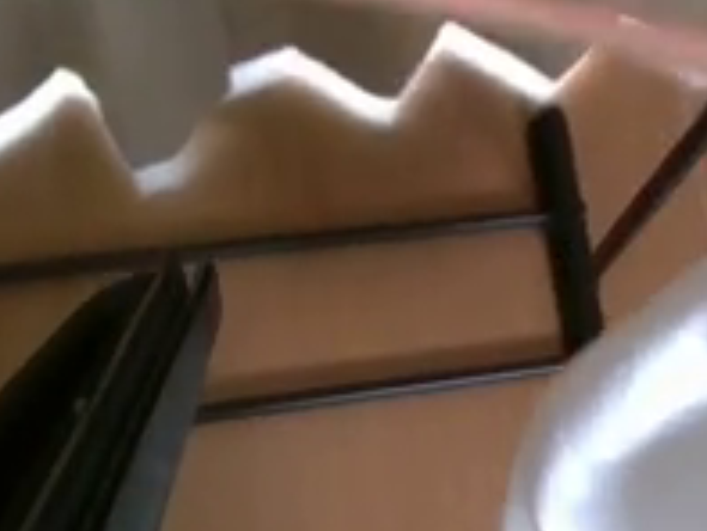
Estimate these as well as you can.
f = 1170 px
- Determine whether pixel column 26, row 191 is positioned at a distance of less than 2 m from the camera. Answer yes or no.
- Yes.
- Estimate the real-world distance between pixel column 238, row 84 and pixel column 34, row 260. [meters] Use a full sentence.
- The straight-line distance between pixel column 238, row 84 and pixel column 34, row 260 is 0.28 m.
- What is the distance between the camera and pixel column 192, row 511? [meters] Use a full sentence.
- Pixel column 192, row 511 appears at a camera distance of 1.15 m.
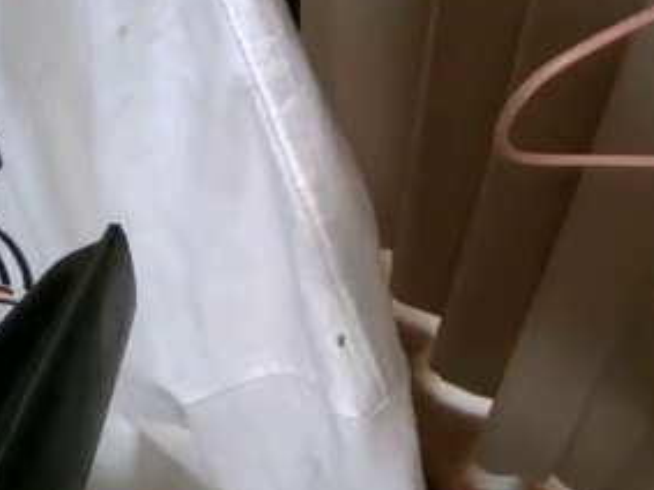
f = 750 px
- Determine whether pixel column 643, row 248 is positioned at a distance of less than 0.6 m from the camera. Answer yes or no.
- No.
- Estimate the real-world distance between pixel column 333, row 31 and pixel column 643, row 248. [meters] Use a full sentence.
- The straight-line distance between pixel column 333, row 31 and pixel column 643, row 248 is 0.59 m.
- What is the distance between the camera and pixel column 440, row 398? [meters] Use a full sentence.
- Pixel column 440, row 398 appears at a camera distance of 1.27 m.
